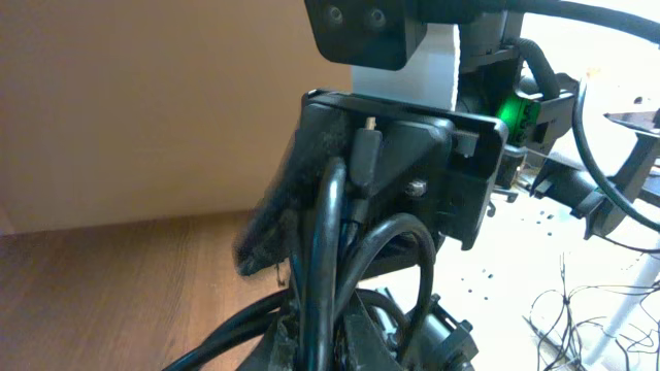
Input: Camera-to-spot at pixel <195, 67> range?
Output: approx. 0.709 metres
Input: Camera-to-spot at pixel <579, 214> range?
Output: approx. 0.379 metres
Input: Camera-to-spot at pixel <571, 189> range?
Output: approx. 0.400 metres
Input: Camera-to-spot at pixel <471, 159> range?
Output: approx. 0.141 metres
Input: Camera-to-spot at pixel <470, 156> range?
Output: approx. 0.141 metres
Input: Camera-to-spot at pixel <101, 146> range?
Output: approx. 0.736 metres
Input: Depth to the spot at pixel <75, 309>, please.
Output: approx. 0.584 metres
